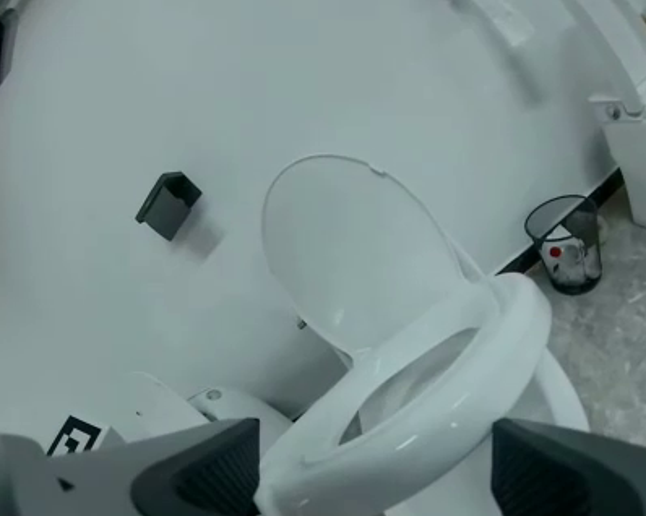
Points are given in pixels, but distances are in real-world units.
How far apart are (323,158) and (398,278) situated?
0.278m

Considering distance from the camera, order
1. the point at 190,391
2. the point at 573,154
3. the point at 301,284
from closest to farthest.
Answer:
the point at 301,284 → the point at 573,154 → the point at 190,391

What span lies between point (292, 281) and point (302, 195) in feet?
0.579

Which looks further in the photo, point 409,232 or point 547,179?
point 547,179

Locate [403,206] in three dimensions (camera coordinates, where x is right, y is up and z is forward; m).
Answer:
(0.150, 0.101, 0.453)

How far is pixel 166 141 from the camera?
0.709 metres

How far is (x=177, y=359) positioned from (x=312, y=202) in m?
0.952

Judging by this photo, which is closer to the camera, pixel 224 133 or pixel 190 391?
pixel 224 133

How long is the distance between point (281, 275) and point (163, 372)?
37.47 inches

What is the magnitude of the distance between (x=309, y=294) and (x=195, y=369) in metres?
0.817

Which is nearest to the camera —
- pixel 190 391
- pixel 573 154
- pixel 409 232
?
pixel 409 232

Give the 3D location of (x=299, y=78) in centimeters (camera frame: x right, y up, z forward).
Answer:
(-8.1, 50.6, 64.4)

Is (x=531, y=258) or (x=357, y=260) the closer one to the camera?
(x=357, y=260)

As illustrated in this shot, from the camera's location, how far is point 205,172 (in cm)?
73.9

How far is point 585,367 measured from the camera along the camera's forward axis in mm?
380

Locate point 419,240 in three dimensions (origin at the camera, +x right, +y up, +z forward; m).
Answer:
(0.186, 0.037, 0.455)

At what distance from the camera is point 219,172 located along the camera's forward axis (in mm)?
738

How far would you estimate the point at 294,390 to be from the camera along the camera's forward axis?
0.999 metres

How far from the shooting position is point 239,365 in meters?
0.963

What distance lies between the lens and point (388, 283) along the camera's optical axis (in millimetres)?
484

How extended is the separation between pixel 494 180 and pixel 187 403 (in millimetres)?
1159

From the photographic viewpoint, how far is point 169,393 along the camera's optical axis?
59.6 cm

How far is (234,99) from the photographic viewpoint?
66.8cm
